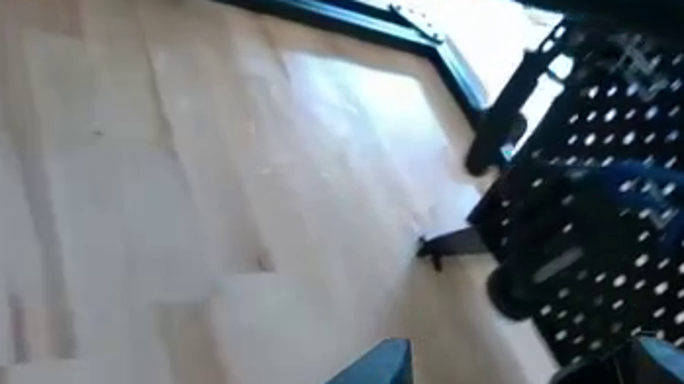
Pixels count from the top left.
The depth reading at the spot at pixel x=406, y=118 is seventy centimetres.
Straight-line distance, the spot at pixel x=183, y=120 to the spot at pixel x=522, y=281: thirty centimetres.
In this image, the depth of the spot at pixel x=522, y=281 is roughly forty centimetres.
